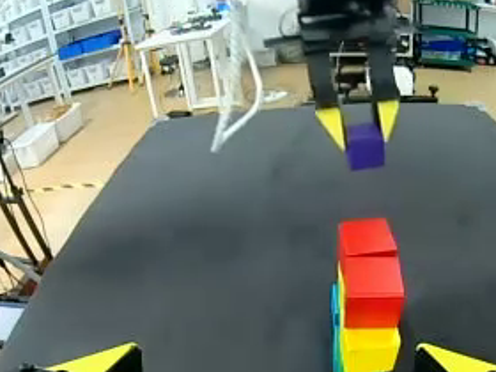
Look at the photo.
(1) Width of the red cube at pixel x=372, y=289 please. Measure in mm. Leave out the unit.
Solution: 32
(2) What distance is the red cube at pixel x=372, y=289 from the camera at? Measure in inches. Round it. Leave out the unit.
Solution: 7
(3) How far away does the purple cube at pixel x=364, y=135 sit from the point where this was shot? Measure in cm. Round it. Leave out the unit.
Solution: 30
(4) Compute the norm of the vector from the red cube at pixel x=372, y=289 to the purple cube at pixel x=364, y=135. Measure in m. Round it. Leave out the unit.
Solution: 0.16
